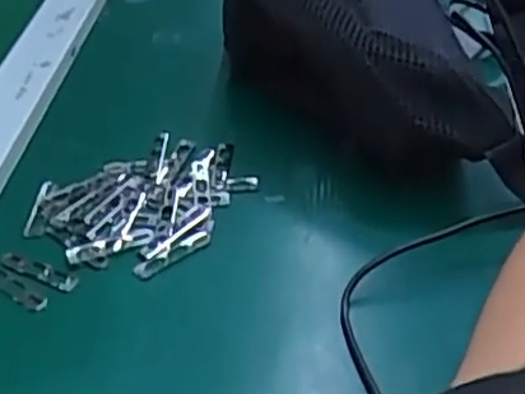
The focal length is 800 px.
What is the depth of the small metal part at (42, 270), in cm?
38.8
